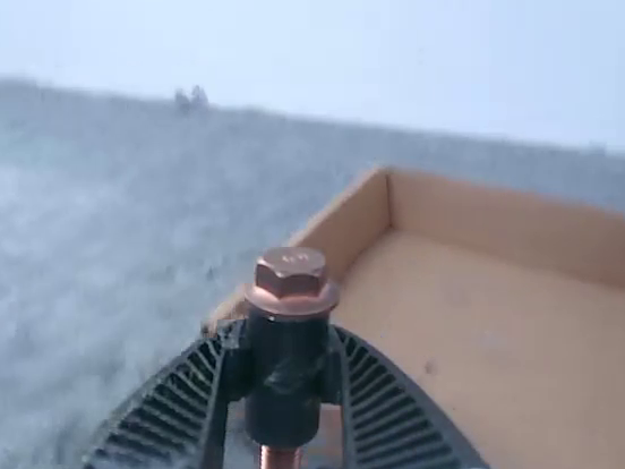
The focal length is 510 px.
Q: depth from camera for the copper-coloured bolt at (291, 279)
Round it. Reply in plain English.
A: Approximately 11 cm.
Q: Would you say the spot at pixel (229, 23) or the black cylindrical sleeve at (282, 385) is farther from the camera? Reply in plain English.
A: The spot at pixel (229, 23) is more distant.
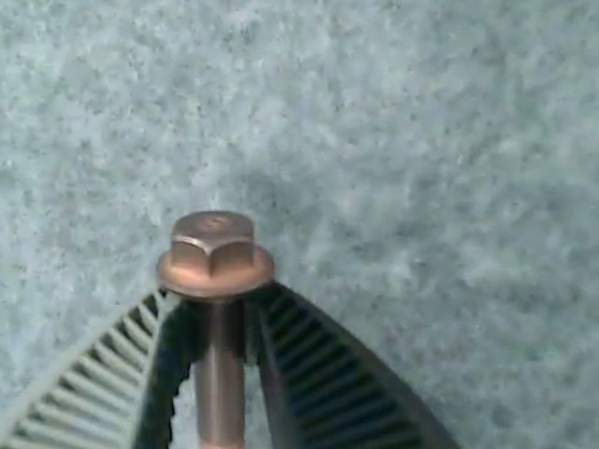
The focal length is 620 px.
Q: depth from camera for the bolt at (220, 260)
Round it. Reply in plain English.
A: Approximately 11 cm.
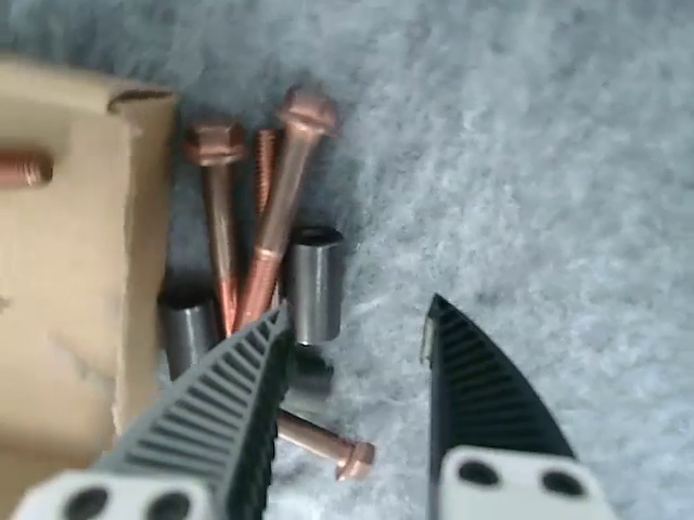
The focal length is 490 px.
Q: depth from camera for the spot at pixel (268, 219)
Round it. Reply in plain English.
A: Approximately 14 cm.
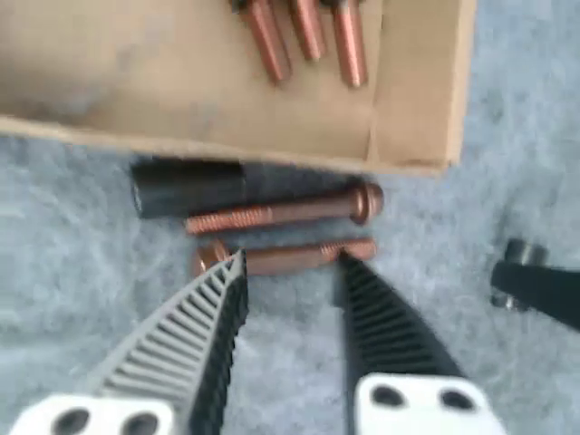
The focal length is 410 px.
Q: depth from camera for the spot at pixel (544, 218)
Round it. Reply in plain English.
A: Approximately 22 cm.
